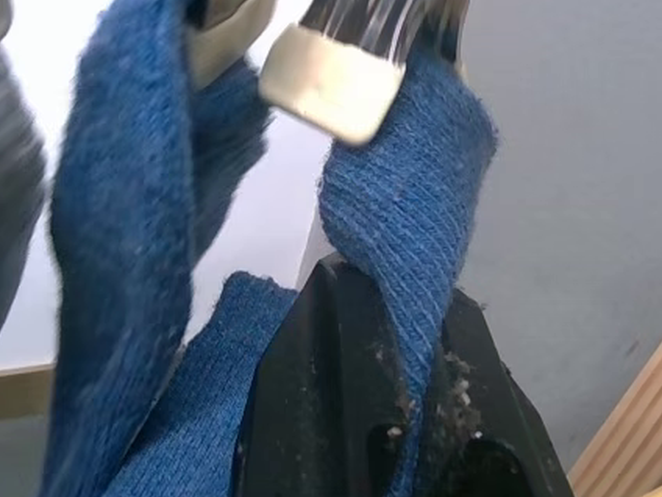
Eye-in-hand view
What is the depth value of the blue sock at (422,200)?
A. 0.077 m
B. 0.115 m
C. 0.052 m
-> A. 0.077 m
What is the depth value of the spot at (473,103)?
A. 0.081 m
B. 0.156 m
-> A. 0.081 m
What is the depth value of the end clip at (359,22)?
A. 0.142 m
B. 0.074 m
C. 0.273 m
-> B. 0.074 m
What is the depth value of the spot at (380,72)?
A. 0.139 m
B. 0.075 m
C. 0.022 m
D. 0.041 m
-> B. 0.075 m
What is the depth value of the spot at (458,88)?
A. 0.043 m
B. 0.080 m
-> B. 0.080 m
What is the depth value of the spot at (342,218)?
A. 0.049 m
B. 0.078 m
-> B. 0.078 m
